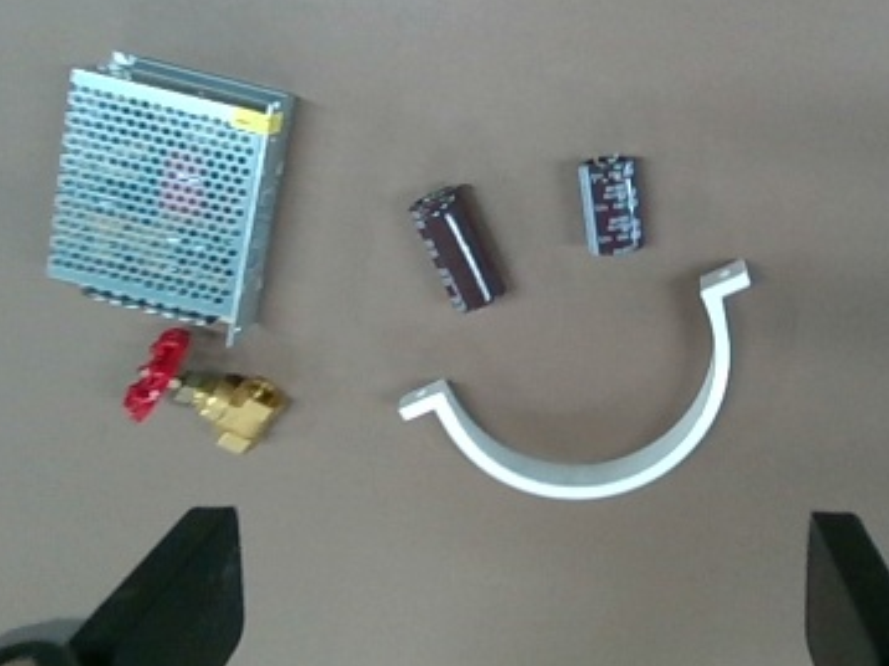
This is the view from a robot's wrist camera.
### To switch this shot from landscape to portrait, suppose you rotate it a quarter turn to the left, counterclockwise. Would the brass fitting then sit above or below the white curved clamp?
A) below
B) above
A)

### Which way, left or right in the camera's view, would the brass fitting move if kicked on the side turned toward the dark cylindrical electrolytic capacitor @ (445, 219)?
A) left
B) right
A)

